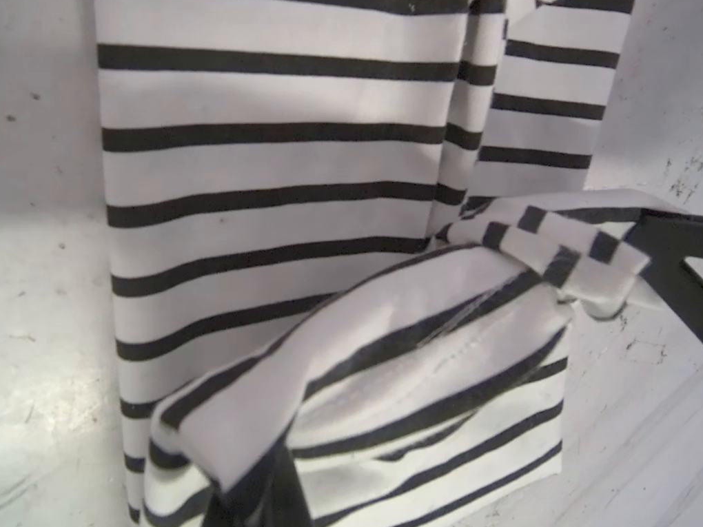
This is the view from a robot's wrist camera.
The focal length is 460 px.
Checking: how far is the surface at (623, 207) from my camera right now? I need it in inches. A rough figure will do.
approximately 7 in
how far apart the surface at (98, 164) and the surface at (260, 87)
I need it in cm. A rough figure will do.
approximately 5 cm
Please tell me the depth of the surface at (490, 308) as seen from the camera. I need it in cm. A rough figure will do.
approximately 13 cm
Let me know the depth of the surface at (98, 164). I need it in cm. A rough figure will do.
approximately 11 cm
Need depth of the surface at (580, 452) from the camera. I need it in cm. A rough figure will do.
approximately 33 cm
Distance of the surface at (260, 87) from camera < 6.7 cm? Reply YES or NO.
NO
